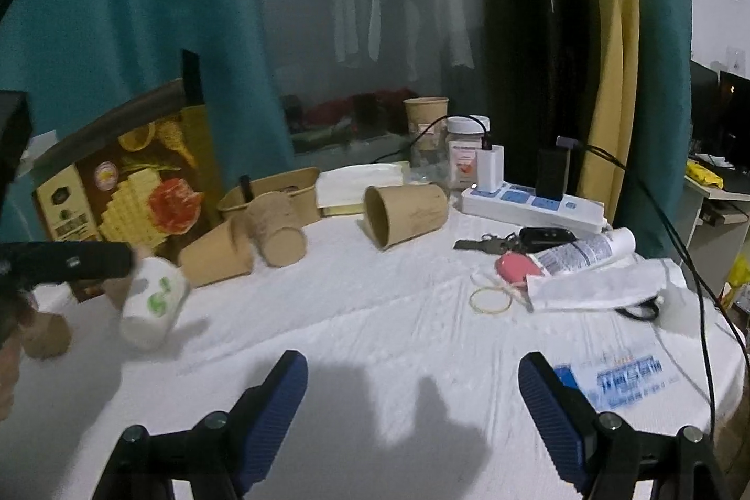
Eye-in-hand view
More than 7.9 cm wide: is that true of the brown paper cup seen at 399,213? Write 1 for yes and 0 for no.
0
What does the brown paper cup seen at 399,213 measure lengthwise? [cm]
10.1 cm
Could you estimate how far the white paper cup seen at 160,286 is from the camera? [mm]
272 mm
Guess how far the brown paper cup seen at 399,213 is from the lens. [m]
0.345 m
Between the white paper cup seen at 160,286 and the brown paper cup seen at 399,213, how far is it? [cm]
28.1 cm
